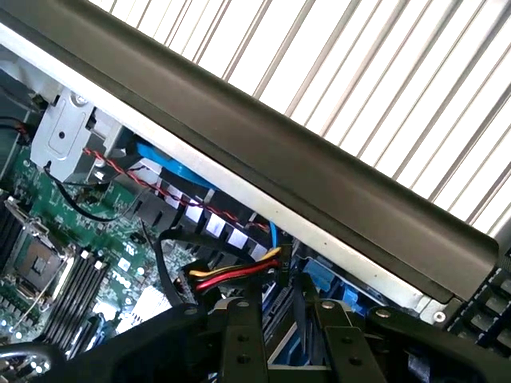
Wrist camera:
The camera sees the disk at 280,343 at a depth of 0.184 meters.
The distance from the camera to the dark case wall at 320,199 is 0.152 meters.
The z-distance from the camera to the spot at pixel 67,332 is 0.382 meters.
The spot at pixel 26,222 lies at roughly 0.374 meters from the camera.
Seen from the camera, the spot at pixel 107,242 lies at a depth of 0.362 meters.
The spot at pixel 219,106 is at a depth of 0.161 meters.
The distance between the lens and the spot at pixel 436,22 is 0.294 meters.
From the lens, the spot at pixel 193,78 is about 0.166 meters away.
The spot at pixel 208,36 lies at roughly 0.339 meters from the camera.
